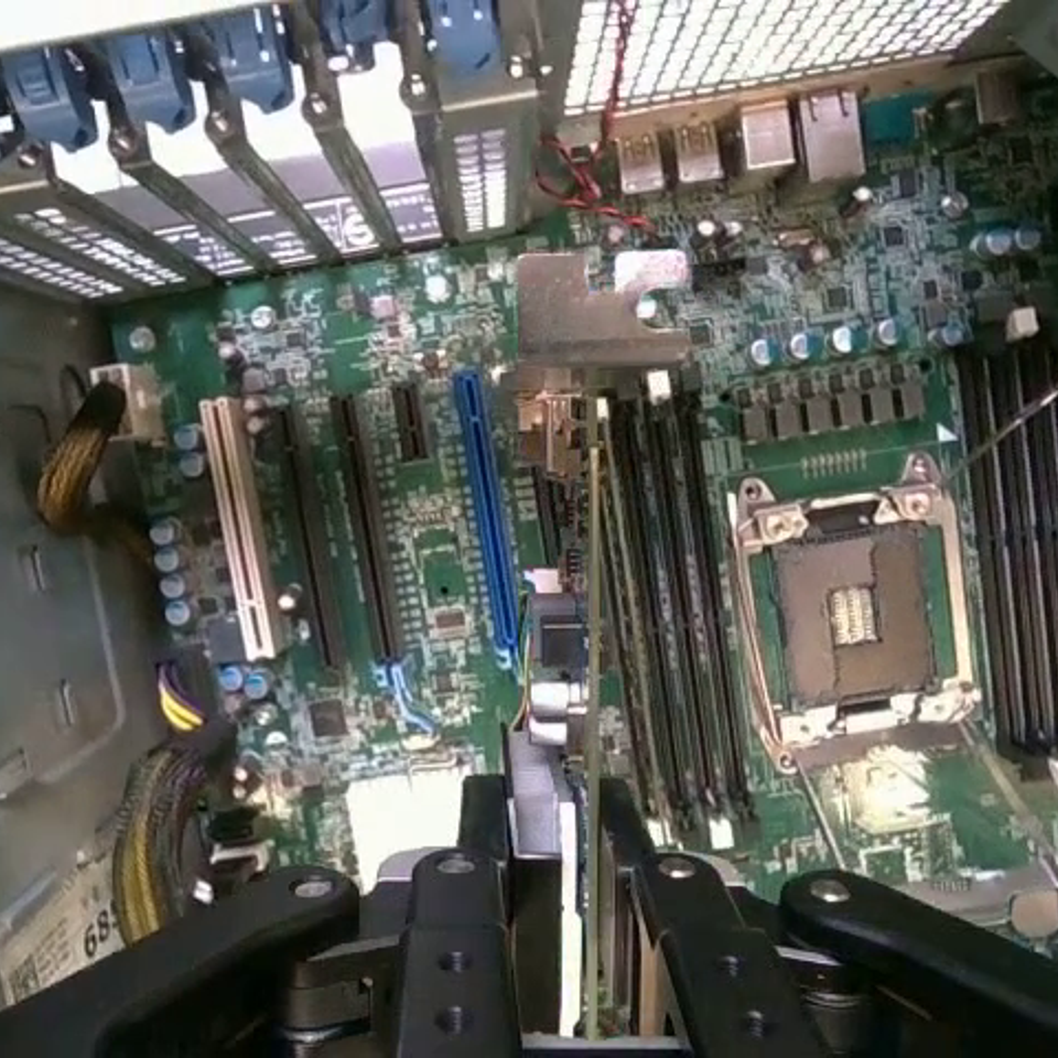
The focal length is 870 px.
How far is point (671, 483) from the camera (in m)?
0.284
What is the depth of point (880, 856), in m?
0.298
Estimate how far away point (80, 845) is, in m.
0.239
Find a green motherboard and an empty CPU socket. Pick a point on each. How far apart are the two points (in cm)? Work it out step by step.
Green motherboard: pixel (417, 571), depth ≈ 29.4 cm
Empty CPU socket: pixel (858, 618), depth ≈ 28.9 cm
Gap across the image ≈ 14.9 cm
Depth gap = 29.4 − 28.9 = 0.5 cm
Distance = √(gap across the image² + depth gap²) = √(14.9² + 0.5²) = 14.9 cm
